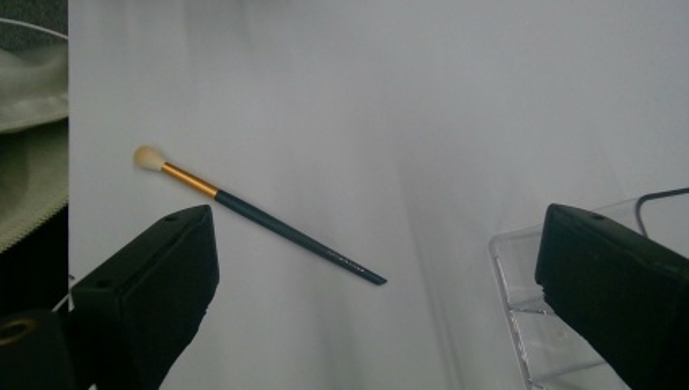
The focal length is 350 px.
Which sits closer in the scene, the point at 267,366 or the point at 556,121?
the point at 267,366

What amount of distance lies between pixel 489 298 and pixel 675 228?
0.470ft

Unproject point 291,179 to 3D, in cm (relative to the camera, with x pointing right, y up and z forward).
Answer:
(-3.2, 0.9, 21.7)

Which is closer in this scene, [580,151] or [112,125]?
[112,125]

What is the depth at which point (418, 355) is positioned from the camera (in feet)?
0.654

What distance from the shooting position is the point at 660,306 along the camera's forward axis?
0.061 meters

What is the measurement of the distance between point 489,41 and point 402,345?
0.720 feet

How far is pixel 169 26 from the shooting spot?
0.232 m

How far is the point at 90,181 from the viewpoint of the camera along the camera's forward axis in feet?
0.664

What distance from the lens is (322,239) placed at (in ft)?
0.687

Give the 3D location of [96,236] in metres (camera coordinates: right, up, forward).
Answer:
(-0.138, -0.023, 0.195)

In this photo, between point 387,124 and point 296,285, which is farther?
point 387,124

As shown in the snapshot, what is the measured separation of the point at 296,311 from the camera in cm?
19.8

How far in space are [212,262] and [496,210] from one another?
0.625 feet

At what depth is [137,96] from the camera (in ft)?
0.715

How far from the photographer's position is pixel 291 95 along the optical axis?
9.07 inches

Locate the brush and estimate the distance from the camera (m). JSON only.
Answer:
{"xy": [260, 215], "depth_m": 0.204}

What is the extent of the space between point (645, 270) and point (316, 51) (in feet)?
0.729
